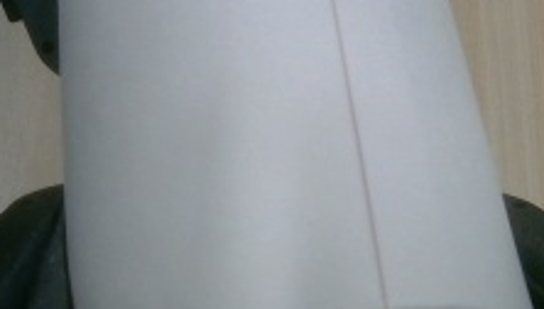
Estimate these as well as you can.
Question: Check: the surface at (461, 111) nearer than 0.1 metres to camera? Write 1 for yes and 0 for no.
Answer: 1

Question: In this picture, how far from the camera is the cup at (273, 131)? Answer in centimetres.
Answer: About 6.3 centimetres.

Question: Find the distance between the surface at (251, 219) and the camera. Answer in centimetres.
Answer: Roughly 6.0 centimetres.

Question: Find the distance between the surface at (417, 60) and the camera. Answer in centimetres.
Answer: The camera is 7.5 centimetres from the surface at (417, 60).

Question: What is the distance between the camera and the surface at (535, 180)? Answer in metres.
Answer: I'd estimate 0.219 metres.

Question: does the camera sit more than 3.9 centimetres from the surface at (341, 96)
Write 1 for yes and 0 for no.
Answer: 1

